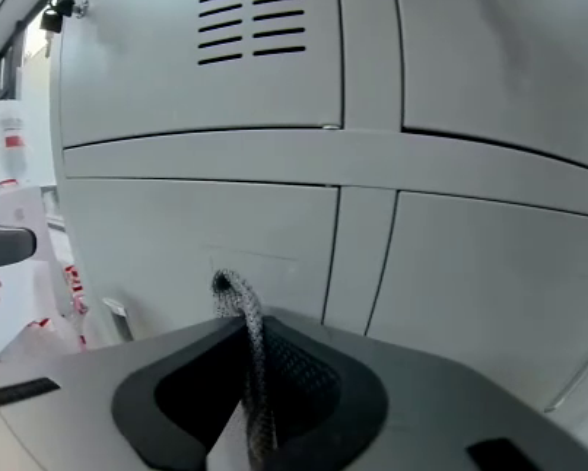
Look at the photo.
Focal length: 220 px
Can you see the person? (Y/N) N
Can you see the locker doors? (Y/N) Y
